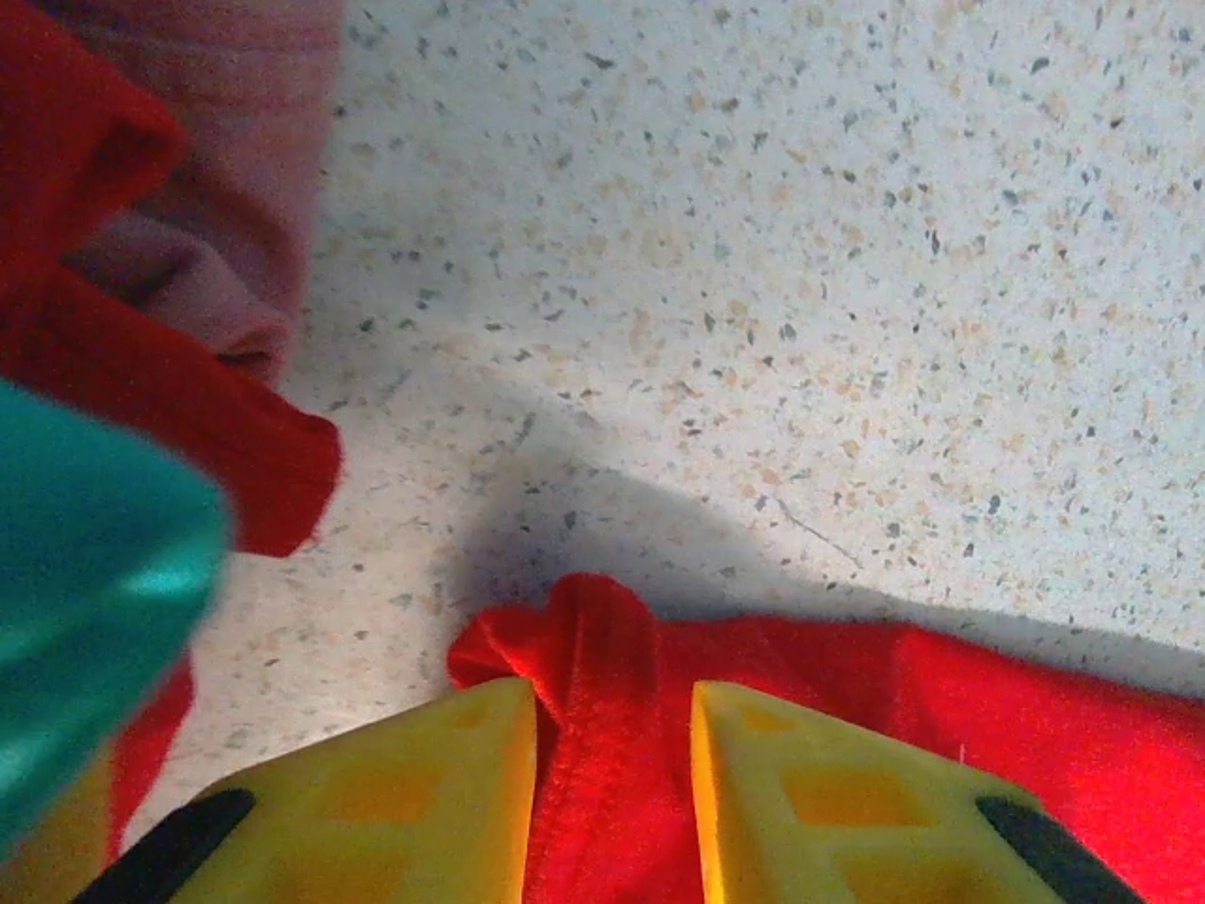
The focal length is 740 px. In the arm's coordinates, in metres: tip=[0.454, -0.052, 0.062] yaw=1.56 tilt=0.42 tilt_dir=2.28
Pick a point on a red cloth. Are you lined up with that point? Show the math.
Red cloth: at (599, 641)
Going straight down, the gripper lands at: (562, 633)
Offset right in the picture: about 0.005 m
Offset up in the picture: about -0.002 m
Picture right, in the arm's axes = (cos(yaw), sin(yaw)) = (cos(1.56), sin(1.56)) = (0.011, 1.000)
Picture up, in the arm's axes = (-sin(yaw), cos(yaw)) = (-1.000, 0.011)
Move = offset right * picture right + offset up * picture up = 0.005 * (0.011, 1.000) + (-0.002) * (-1.000, 0.011) = (0.002, 0.005) m
New position = tip + move = (0.454, -0.052) + (0.002, 0.005) = (0.456, -0.047) m
Length of the move = sqrt(0.002^2 + 0.005^2) = 0.005 m
Lined up (within 0.02 m)? 0.005 < 0.02, so yes
